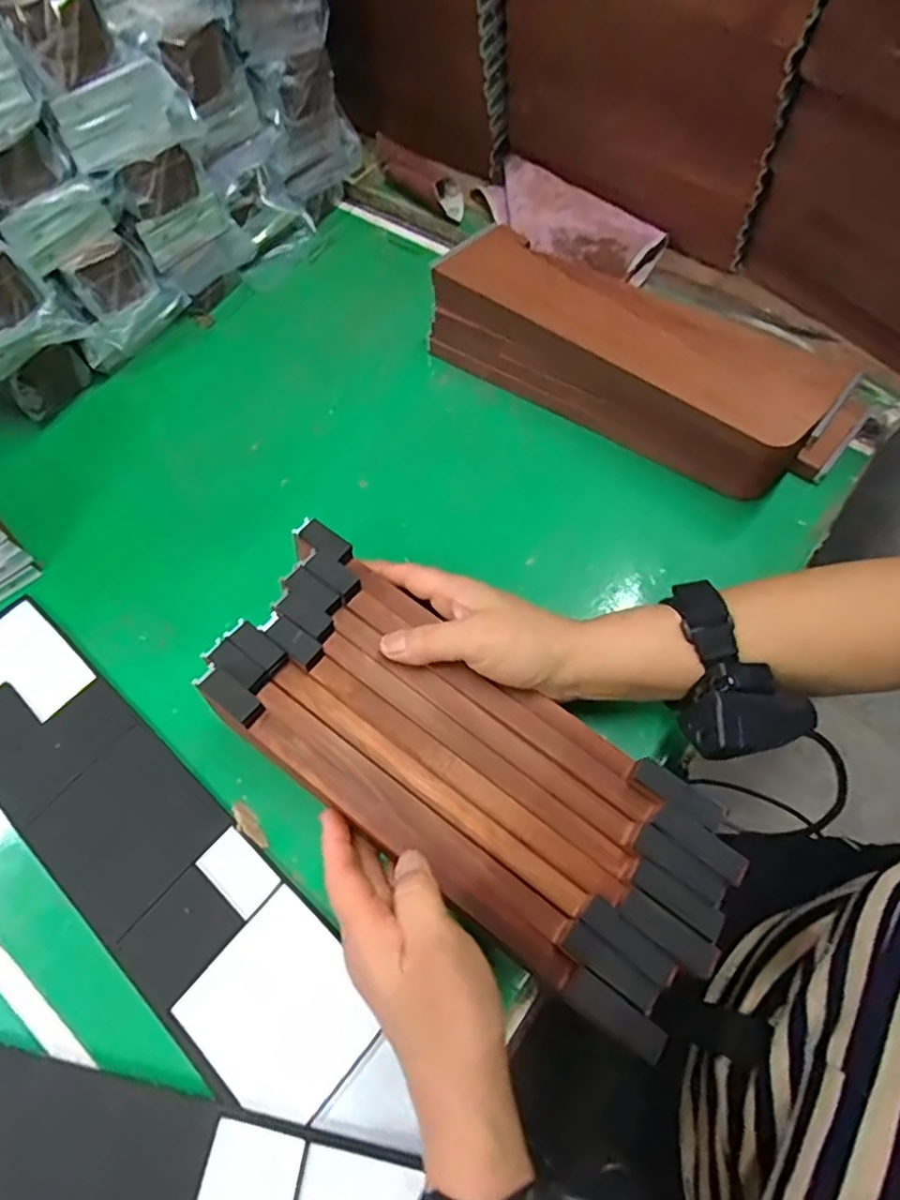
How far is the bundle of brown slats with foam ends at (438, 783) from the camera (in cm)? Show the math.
Opposite edges: (235, 626), (710, 968)
Actual size ≈ 32.4 cm
Apparent size = √((710 − 235)² + (968 − 626)²) = 585 px
Focal length ≈ 610 px
Depth = focal length × actual size / apparent size = 610 × 32.4 / 585 = 33.8 cm
